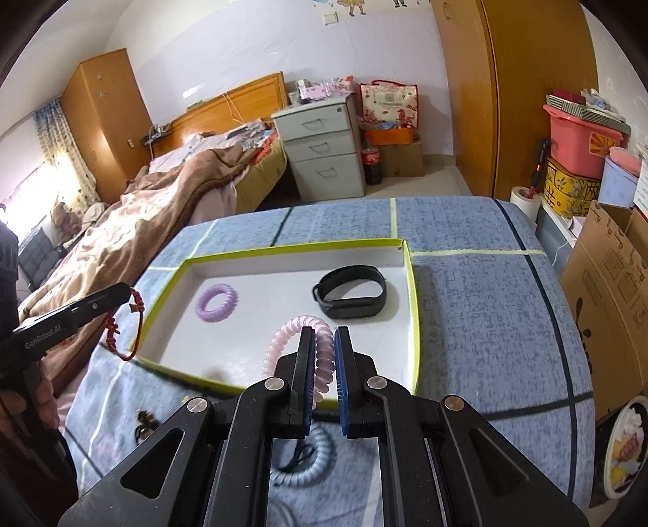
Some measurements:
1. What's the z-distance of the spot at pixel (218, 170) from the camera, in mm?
approximately 943 mm
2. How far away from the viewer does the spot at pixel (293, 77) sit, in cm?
approximately 127.5 cm
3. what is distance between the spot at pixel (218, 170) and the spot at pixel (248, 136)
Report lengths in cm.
approximately 52.1 cm
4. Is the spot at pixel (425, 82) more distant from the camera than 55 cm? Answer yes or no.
yes
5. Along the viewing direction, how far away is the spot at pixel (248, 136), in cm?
approximately 130.0 cm
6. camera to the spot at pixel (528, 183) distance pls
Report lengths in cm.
approximately 68.6 cm
